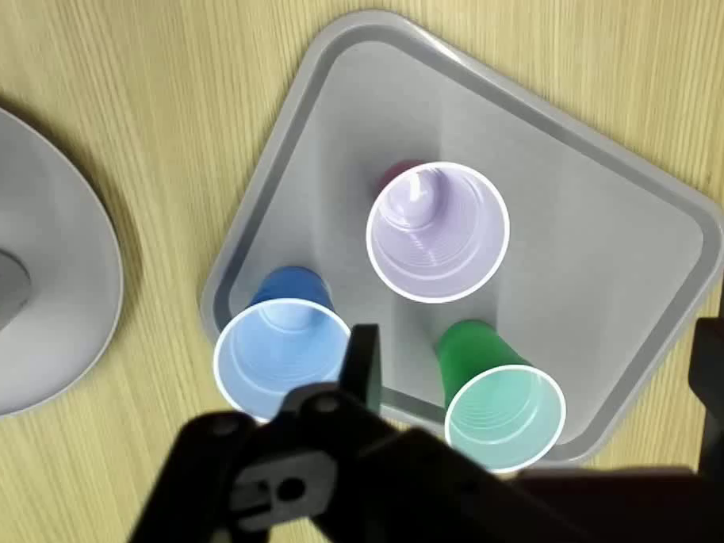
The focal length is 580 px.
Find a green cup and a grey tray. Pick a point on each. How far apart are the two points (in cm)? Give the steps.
Green cup: pixel (505, 403), depth ≈ 49.7 cm
Grey tray: pixel (590, 298), depth ≈ 54.2 cm
Difference across the image ≈ 12.3 cm
Depth difference = 54.2 − 49.7 = 4.5 cm
Distance = √(difference across the image² + depth difference²) = √(12.3² + 4.5²) = 13.1 cm
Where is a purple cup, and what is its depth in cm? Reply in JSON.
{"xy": [438, 223], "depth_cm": 46.7}
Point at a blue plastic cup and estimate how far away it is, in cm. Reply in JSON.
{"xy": [283, 342], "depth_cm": 48.4}
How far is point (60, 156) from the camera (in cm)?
40.9
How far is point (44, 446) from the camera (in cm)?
50.1
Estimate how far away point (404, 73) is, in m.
0.443
